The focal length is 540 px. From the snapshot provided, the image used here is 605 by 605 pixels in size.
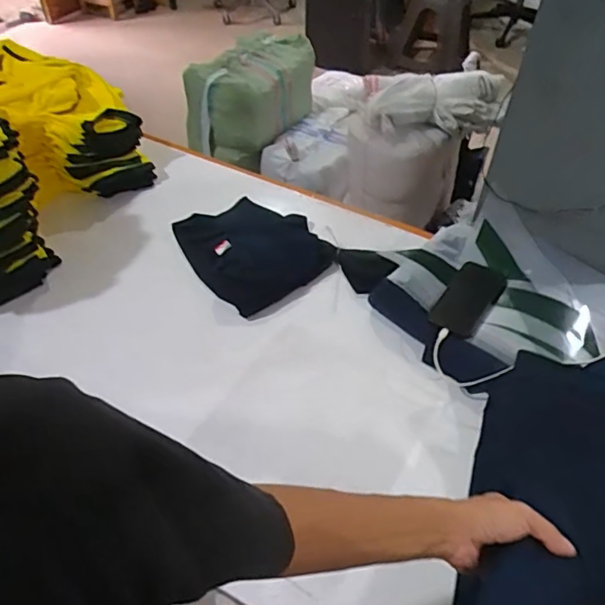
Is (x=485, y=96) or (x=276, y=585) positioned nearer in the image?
(x=276, y=585)

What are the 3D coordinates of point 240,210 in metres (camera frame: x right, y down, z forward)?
(-0.137, -0.204, 1.185)

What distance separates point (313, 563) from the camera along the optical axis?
499 millimetres

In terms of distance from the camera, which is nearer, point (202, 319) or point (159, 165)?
point (202, 319)

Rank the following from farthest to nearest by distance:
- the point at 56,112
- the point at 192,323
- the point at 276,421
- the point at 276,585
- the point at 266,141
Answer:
1. the point at 266,141
2. the point at 56,112
3. the point at 192,323
4. the point at 276,421
5. the point at 276,585

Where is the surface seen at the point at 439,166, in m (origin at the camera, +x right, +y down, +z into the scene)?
(0.451, -0.449, 1.772)

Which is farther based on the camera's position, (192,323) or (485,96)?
(485,96)

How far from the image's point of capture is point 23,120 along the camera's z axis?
1.102 metres

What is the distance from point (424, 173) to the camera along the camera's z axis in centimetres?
175.3

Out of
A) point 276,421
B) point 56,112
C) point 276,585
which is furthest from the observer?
point 56,112

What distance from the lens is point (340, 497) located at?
20.14 inches

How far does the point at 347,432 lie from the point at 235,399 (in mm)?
191

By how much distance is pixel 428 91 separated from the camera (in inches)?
66.03

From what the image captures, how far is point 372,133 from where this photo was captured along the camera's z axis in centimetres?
176.0

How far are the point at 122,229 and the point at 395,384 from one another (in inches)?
26.84

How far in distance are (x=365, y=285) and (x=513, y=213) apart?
0.312 metres

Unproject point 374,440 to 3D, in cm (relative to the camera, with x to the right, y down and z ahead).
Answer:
(11.4, 22.0, 85.5)

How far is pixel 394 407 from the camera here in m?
0.880

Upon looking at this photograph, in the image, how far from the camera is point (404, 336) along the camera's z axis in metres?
0.963

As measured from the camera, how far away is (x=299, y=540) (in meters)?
0.491

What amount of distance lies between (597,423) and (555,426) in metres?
0.054

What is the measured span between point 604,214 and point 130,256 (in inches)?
35.74

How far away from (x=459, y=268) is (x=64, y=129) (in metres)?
0.881
